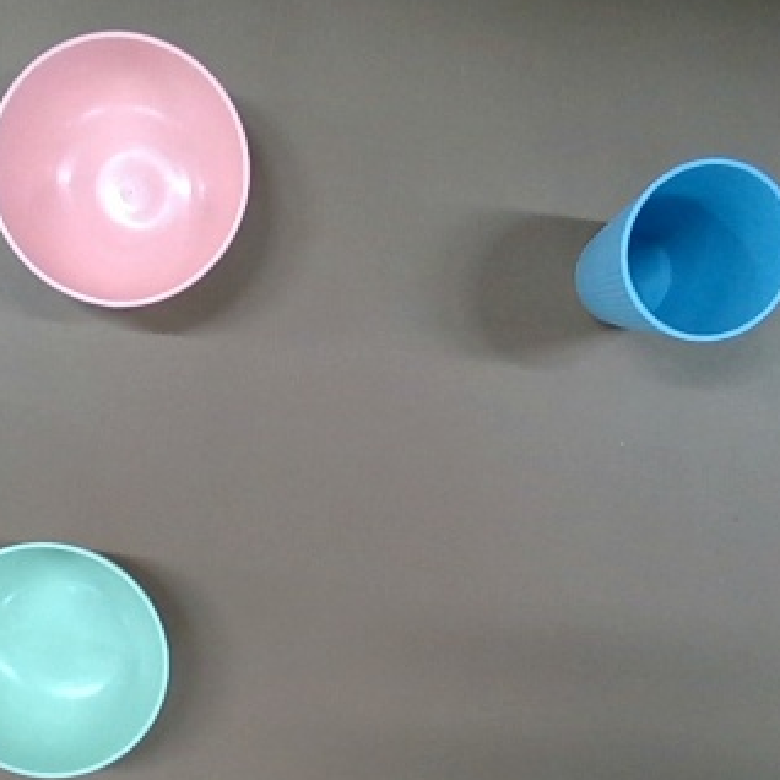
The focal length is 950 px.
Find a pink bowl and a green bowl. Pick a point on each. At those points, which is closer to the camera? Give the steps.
Pink bowl: pixel (118, 145), depth ≈ 51.9 cm
Green bowl: pixel (47, 661), depth ≈ 57.4 cm
Compare the depths: 51.9 < 57.4
Closer to the camera: pink bowl
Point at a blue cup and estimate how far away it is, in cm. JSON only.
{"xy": [697, 258], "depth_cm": 51.1}
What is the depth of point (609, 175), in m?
0.533
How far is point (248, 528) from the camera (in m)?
0.565
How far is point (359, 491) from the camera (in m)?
0.561
